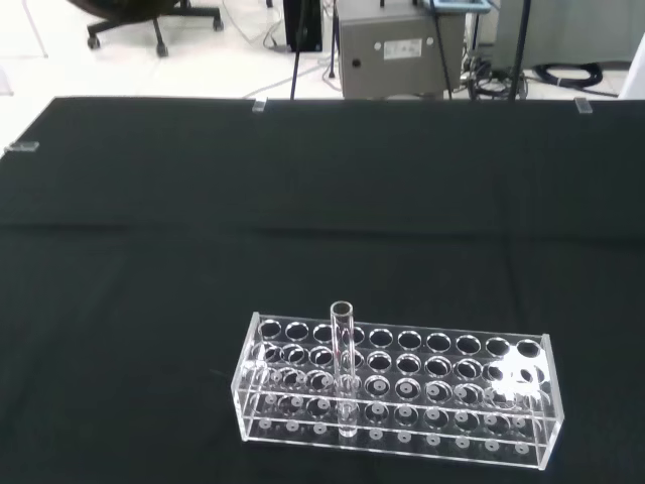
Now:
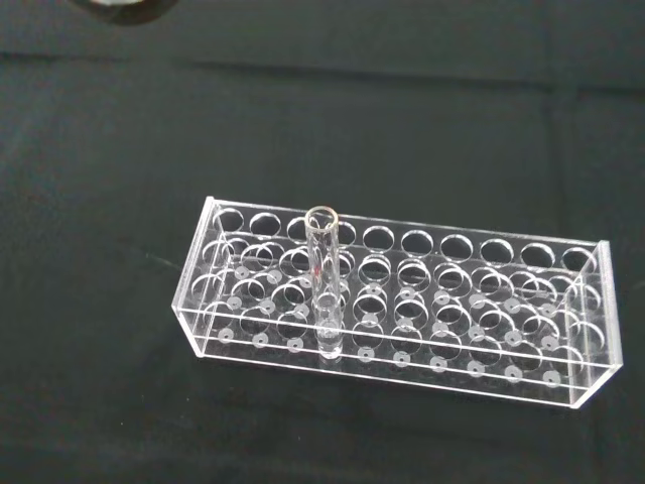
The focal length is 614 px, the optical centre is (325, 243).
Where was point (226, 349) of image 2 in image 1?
[265, 432]
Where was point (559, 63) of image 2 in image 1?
[509, 220]
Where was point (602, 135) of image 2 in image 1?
[545, 269]
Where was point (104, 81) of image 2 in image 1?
[163, 242]
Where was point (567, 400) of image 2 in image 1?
[536, 462]
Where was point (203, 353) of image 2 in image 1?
[247, 436]
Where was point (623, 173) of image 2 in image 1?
[564, 296]
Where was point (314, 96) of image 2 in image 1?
[325, 247]
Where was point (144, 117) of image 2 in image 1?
[194, 267]
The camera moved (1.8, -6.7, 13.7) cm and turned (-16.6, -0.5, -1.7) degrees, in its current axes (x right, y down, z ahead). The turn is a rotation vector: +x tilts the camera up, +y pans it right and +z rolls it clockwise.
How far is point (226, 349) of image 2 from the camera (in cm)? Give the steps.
In image 1: (265, 432)
Lens distortion: small
Corrected for the turn = (265, 432) rotated by (16.6, 0.5, 1.7) degrees = (270, 247)
Parallax in y = 247 − 349 = -102 px
Pixels from centre = 247 − 243 = 4 px
Depth = (focal length × move down − pixels from centre × move ahead) / parallax = (614 × (-6.7) − 4 × 13.7) / (-102) = (-4113.8 − 54.8) / (-102) = -4168.6 / (-102) = 40.9 cm
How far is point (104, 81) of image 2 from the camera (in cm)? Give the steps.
In image 1: (163, 242)
Lens distortion: small
Corrected for the turn = (163, 242) rotated by (16.6, 0.5, 1.7) degrees = (164, 54)
Parallax in x = 164 − 104 = 60 px
Pixels from centre = 164 − 325 = -161 px
Depth = (focal length × move right − pixels from centre × move ahead) / parallax = (614 × 1.8 − (-161) × 13.7) / 60 = (1105.2 − (-2205.7)) / 60 = 3310.9 / 60 = 55.2 cm
